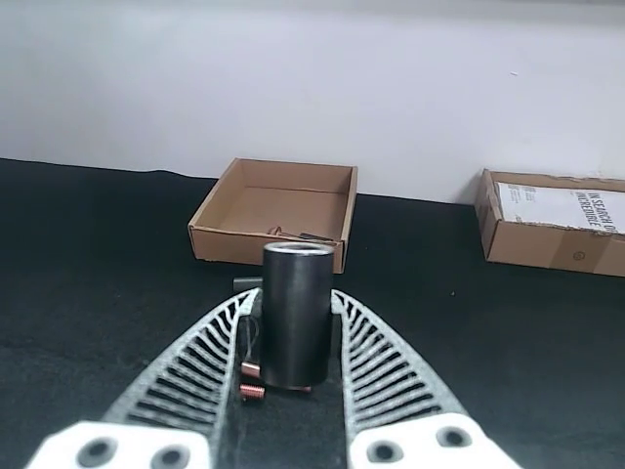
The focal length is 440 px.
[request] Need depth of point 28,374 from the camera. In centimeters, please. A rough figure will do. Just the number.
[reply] 35
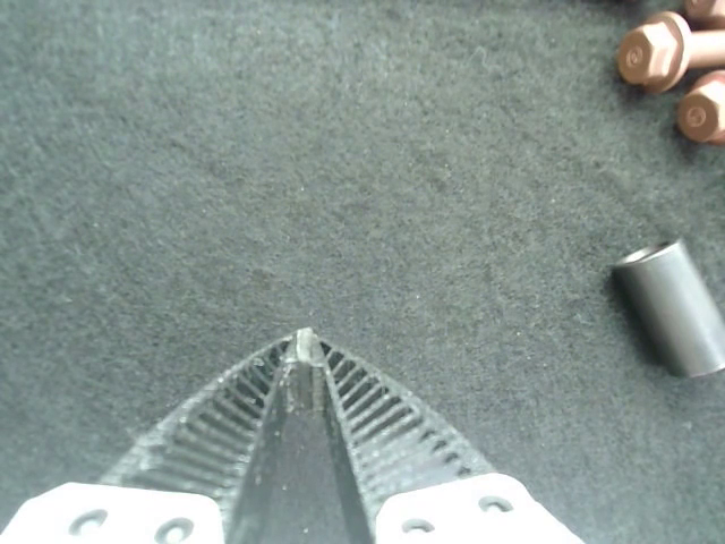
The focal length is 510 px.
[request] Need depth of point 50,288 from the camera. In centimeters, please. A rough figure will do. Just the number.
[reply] 14
